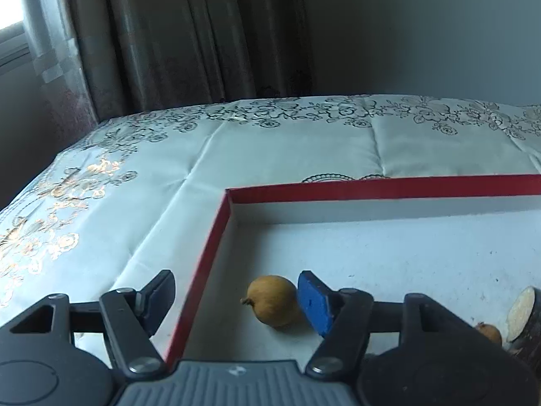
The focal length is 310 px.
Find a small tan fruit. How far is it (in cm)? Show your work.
Location: (271, 294)
Edge pixels: (257, 317), (291, 282)
Apparent span = sqrt((291 - 257)^2 + (317 - 282)^2) = 49 px
Actual span: about 2.7 cm
Depth = focal length * actual span / apparent span = 310 * 2.7 / 49 = 17.1 cm
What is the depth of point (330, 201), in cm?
22.5
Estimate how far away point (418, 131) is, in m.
0.323
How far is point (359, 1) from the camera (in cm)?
82.7
